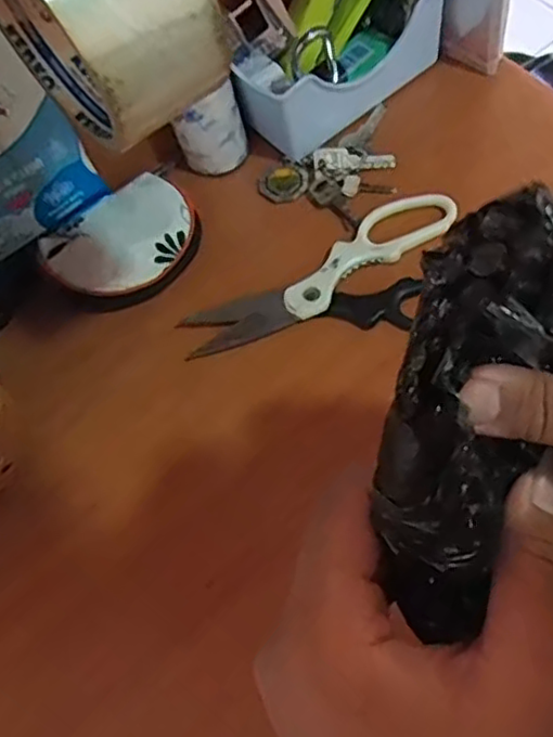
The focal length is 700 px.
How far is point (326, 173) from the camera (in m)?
0.496
